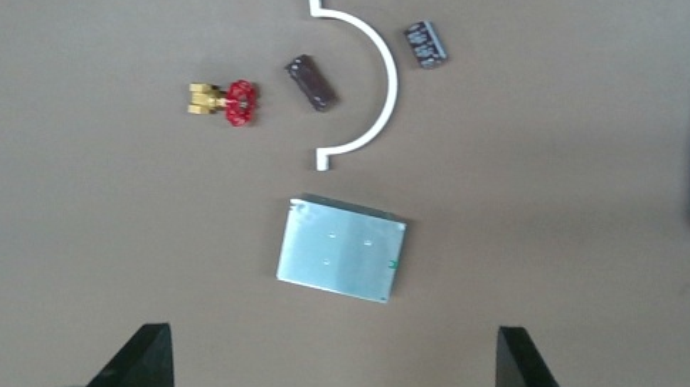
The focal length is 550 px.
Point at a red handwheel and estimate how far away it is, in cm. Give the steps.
Pixel: (242, 93)
Edges: (241, 80), (241, 125)
Span in pixels = 125 − 80 = 45 px
True span ≈ 5.0 cm
Distance from the camera = focal length × true span / span in pixels = 550 × 5.0 / 45 = 61.1 cm
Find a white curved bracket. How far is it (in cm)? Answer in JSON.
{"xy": [317, 10], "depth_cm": 60.3}
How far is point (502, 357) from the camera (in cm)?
14.2
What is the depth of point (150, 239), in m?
0.674
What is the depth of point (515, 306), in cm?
66.7
